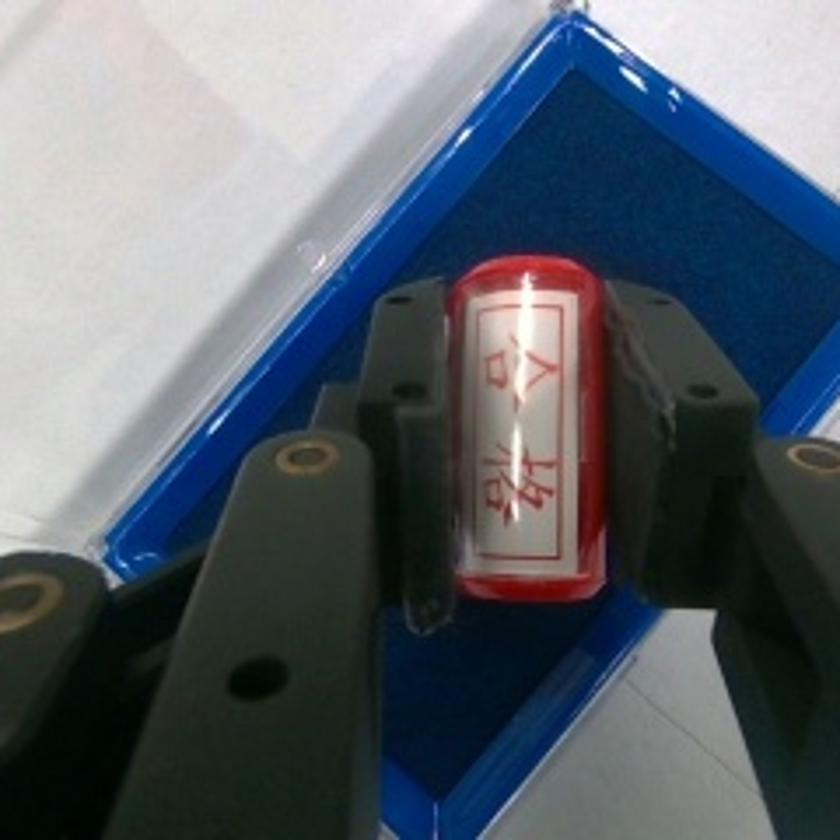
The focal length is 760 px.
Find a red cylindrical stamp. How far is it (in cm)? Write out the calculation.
Pixel: (526, 299)
Endpoints: (523, 256), (536, 599)
Size in pixels = sqrt((536 - 523)^2 + (599 - 256)^2) = 343 px
Physical size ≈ 4.8 cm
Depth = focal length * physical size / size in pixels = 760 * 4.8 / 343 = 10.6 cm
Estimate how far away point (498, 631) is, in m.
0.129
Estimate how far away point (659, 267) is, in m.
0.135
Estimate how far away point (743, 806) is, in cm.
13.7
